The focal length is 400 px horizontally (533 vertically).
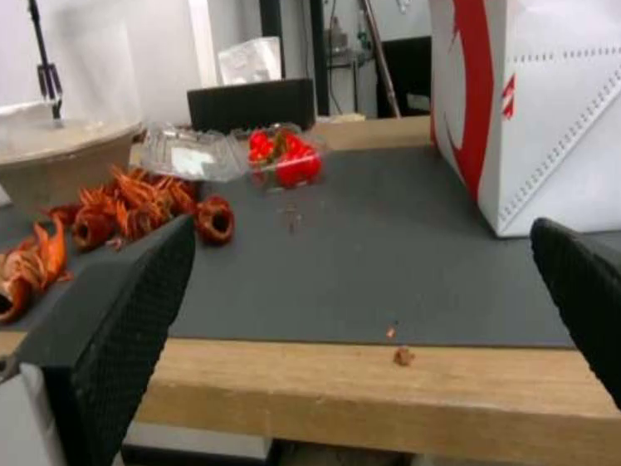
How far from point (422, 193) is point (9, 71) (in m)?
1.054

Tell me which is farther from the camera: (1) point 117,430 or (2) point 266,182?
(2) point 266,182

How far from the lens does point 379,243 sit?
31.2cm

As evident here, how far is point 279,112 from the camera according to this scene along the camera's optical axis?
75.7 cm

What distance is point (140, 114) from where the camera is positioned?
0.925 m

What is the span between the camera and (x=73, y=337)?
74 millimetres

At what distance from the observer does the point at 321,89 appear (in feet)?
4.634

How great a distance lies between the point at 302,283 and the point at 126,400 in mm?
195

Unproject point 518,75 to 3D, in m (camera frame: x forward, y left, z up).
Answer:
(0.257, -0.138, 0.078)

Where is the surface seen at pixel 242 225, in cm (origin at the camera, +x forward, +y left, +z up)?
(38.5, 6.3, 0.5)

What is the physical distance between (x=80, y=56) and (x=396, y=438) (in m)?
1.014

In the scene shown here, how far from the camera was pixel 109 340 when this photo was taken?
77 mm

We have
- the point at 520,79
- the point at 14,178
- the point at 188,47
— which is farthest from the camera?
the point at 188,47

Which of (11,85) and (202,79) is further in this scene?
(11,85)

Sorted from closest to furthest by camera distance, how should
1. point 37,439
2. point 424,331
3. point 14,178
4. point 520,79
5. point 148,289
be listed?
1. point 37,439
2. point 148,289
3. point 424,331
4. point 520,79
5. point 14,178

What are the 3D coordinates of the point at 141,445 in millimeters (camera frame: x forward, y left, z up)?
(1242, 498, -473)

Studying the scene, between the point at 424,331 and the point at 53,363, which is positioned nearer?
the point at 53,363

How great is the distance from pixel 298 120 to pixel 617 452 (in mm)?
662

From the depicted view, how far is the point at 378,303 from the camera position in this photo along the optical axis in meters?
0.242

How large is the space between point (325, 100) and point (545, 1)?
1236 mm

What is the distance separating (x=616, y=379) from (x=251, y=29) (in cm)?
104.7

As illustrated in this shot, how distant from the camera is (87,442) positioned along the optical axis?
2.87 inches

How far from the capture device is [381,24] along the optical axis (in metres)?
2.657
